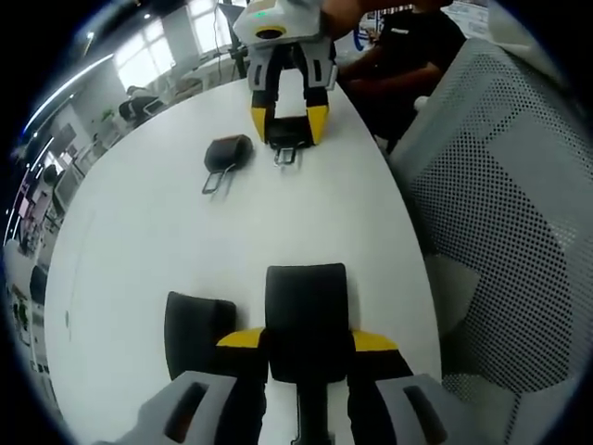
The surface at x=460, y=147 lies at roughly 12.0 cm from the camera.
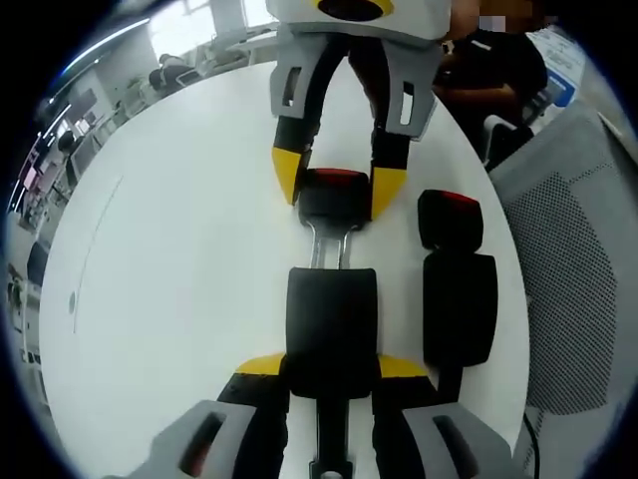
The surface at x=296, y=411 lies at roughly 10.9 cm from the camera.
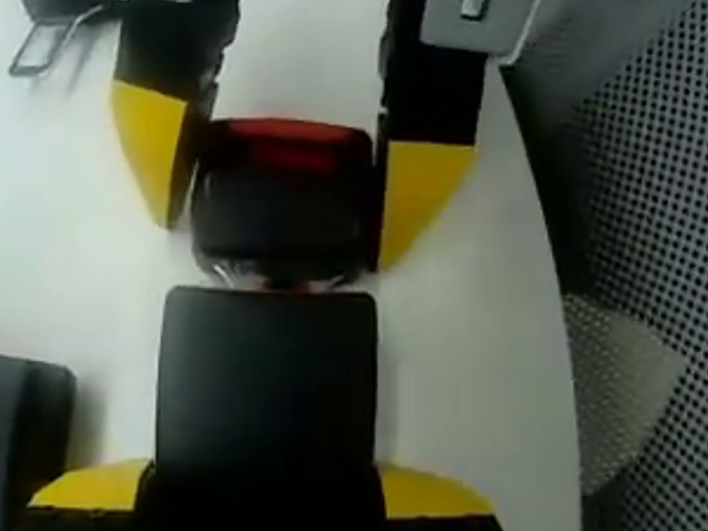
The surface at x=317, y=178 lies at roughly 13.2 cm from the camera.
